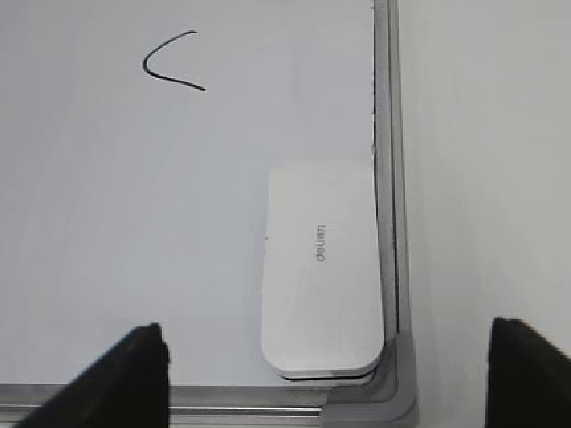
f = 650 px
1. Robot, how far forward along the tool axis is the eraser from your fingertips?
Around 212 mm.
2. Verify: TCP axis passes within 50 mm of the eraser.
Nope.
